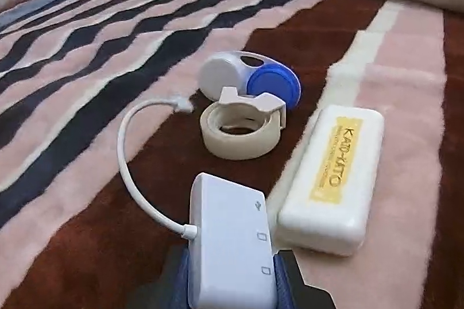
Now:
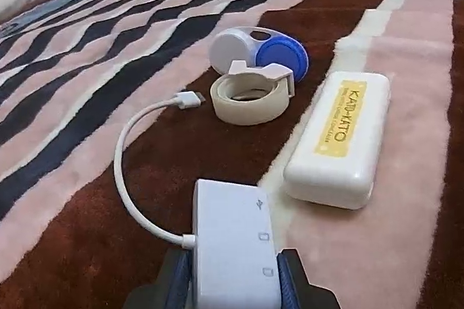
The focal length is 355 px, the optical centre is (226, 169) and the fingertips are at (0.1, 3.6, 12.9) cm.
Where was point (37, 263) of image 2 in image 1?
[26, 303]
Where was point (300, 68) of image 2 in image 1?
[292, 98]
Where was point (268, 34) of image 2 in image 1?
[260, 60]
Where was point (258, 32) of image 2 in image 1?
[249, 57]
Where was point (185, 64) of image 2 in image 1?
[172, 85]
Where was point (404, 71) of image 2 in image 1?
[397, 104]
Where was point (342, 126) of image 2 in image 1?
[337, 169]
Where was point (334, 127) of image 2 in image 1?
[329, 170]
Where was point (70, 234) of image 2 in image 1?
[58, 274]
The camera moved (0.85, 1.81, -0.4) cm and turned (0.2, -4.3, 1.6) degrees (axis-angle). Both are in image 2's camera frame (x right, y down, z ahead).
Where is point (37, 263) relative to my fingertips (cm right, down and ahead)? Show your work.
Match in image 1: (26, 303)
Lens distortion: too large to triangulate
Depth by eye ≈ 13.5 cm
Right of the camera ≈ -8.3 cm
Down from the camera ≈ 4.1 cm
Offset = (right, down, depth) - fingertips = (-8.3, 4.1, 13.5) - (0.1, 3.6, 12.9) = (-8.4, 0.5, 0.6) cm
Would the fingertips close on that exact spot? no
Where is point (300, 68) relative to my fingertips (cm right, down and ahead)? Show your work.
Match in image 1: (292, 98)
Lens distortion: too large to triangulate
Depth by eye ≈ 19.8 cm
Right of the camera ≈ 4.3 cm
Down from the camera ≈ -5.9 cm
Offset = (right, down, depth) - fingertips = (4.3, -5.9, 19.8) - (0.1, 3.6, 12.9) = (4.2, -9.5, 6.9) cm
Would the fingertips close on that exact spot? no
